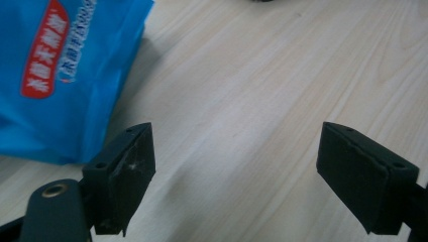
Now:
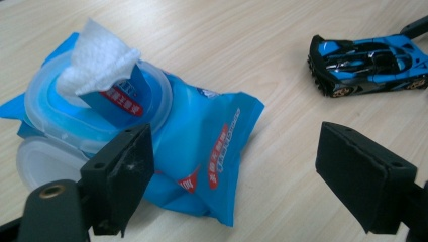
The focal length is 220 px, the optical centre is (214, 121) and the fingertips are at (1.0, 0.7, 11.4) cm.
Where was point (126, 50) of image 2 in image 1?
out of view
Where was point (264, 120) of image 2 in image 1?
[175, 36]
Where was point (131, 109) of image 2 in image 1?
out of view
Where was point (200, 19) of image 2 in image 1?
out of view
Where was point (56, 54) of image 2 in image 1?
out of view
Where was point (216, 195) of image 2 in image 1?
[52, 112]
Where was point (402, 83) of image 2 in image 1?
out of view
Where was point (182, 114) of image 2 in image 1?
out of view
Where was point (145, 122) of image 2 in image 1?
out of view
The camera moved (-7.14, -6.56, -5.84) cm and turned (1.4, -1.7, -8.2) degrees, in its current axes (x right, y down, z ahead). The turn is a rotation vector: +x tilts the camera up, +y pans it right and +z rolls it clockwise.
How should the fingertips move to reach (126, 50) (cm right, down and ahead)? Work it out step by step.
In image 1: out of view, so can't triangulate
Estimated depth ≈ 12.0 cm
Right of the camera = (x − centre x) × depth ÷ focal length = (126 − 214) × 12.0 ÷ 220 = -4.8 cm
Down from the camera = (y − centre y) × depth ÷ focal length = (50 − 121) × 12.0 ÷ 220 = -3.9 cm
Offset = (right, down, depth) − fingertips = (-4.8, -3.9, 12.0) − (1.0, 0.7, 11.4) = (-5.8, -4.6, 0.6) cm
Between the fingers? no
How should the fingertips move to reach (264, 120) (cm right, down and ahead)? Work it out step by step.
In image 1: (175, 36)
Lens distortion: small
Corrected for the turn = (175, 36) rotated by (-1.4, 1.7, 8.2) degrees = (194, 38)
Parallax in y = 38 − 120 = -82 px
Pixels from centre = 38 − 121 = -83 px
Depth = (focal length × move down − pixels from centre × move ahead) ÷ parallax = (220 × (-6.56) − (-83) × (-5.84)) ÷ (-82) = (-1443.2 − 484.72) ÷ (-82) = -1927.92 ÷ (-82) = 23.5 cm
Right of the camera = (x − centre x) × depth ÷ focal length = (264 − 214) × 23.5 ÷ 220 = 5.3 cm
Down from the camera = (y − centre y) × depth ÷ focal length = (120 − 121) × 23.5 ÷ 220 = -0.1 cm
Offset = (right, down, depth) − fingertips = (5.3, -0.1, 23.5) − (1.0, 0.7, 11.4) = (4.3, -0.8, 12.1) cm
Between the fingers? no
